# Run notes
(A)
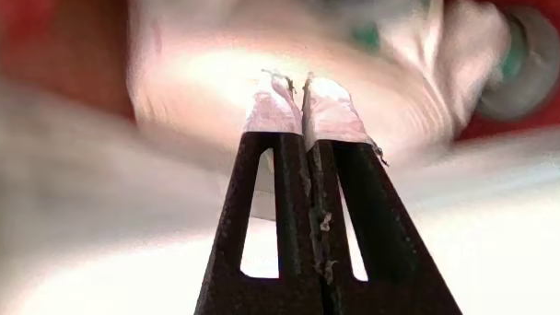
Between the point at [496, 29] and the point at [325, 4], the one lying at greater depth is the point at [496, 29].
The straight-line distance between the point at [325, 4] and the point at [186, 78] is 0.110 metres.
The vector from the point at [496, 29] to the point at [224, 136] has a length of 0.239 metres.
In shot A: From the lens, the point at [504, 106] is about 0.522 metres away.
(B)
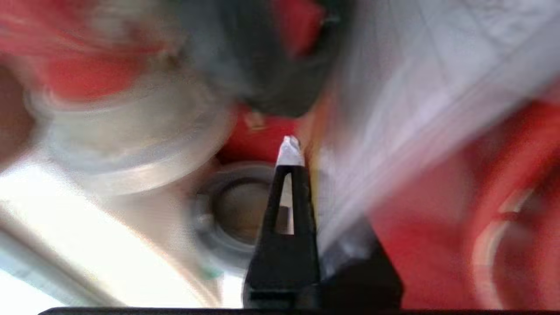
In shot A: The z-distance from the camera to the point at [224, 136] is 0.502 metres.
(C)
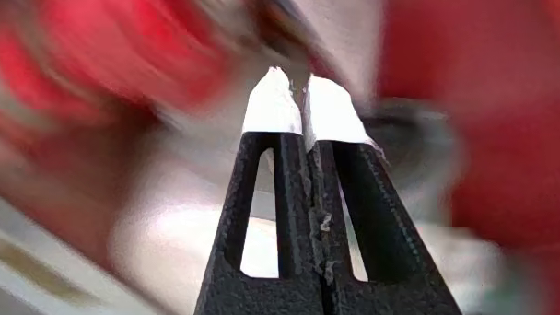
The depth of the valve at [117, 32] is 0.296 metres.
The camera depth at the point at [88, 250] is 0.433 metres.
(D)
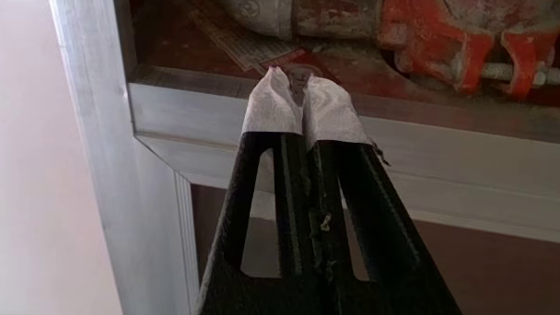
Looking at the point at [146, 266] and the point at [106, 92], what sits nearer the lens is the point at [106, 92].
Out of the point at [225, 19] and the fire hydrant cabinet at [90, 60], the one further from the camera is the point at [225, 19].
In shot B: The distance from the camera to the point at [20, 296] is 0.269 metres.
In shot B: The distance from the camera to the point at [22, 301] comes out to 0.272 metres.
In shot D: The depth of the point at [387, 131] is 0.321 metres.
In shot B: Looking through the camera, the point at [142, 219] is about 0.187 metres away.
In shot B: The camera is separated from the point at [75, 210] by 0.213 metres.
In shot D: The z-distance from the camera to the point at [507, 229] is 0.354 metres.
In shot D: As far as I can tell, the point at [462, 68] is 0.323 metres from the camera.
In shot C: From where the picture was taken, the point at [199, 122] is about 0.361 metres away.
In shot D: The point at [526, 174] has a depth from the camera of 0.324 metres.
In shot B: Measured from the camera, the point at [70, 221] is 0.225 metres away.
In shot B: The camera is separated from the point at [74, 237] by 0.241 metres.
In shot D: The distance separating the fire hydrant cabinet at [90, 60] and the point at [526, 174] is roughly 0.240 metres.
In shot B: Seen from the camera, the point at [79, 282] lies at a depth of 0.305 metres.
